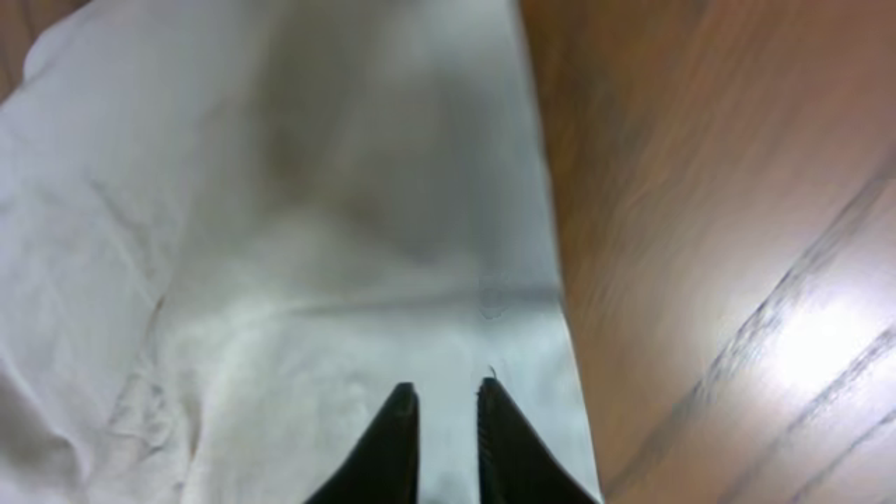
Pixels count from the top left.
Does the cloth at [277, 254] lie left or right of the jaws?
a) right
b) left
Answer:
b
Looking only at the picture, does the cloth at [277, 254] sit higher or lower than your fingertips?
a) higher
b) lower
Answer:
a
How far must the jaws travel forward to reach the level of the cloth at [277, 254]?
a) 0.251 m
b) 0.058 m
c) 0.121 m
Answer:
b
